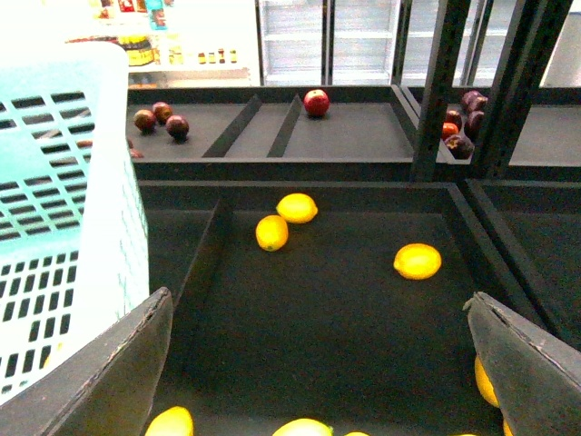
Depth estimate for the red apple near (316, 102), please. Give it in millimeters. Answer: Approximately 1365 mm.
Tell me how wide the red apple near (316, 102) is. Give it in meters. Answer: Approximately 0.100 m.
